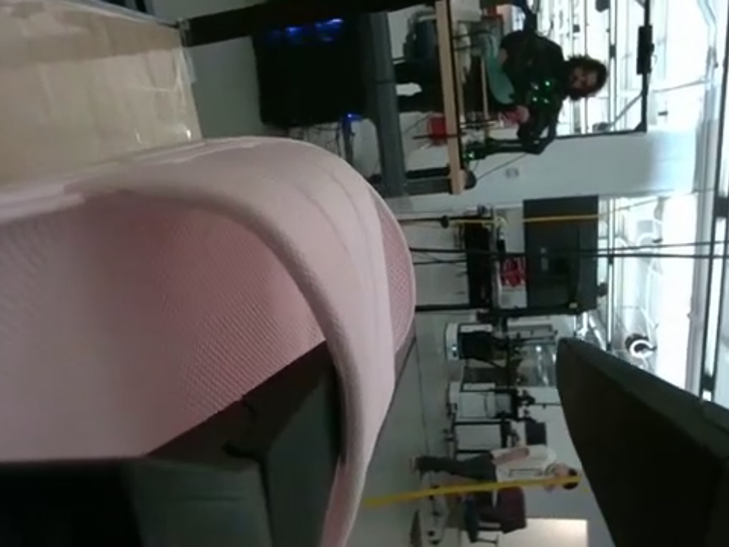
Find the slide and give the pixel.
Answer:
(154, 260)

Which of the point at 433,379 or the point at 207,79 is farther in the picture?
the point at 433,379

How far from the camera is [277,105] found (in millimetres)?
2268

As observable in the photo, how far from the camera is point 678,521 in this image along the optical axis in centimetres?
6.2

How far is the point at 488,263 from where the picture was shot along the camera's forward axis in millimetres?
2424

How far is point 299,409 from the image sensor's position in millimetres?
73

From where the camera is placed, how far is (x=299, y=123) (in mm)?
2295

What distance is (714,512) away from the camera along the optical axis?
0.056m

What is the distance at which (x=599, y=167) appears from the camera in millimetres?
3417

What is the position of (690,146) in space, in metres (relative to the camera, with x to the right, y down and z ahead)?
(2.357, -0.921, 3.320)

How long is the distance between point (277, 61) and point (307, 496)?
2.381 m

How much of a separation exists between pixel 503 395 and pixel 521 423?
34.4 centimetres

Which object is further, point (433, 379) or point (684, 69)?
point (433, 379)

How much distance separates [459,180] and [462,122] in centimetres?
27.2

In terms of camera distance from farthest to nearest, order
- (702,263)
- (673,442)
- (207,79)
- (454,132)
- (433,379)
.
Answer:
(433,379) → (702,263) → (454,132) → (207,79) → (673,442)

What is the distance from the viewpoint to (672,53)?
130.66 inches

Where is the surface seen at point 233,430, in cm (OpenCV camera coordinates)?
(-1.7, 2.1, 6.7)

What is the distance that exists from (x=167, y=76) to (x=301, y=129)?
2.367m
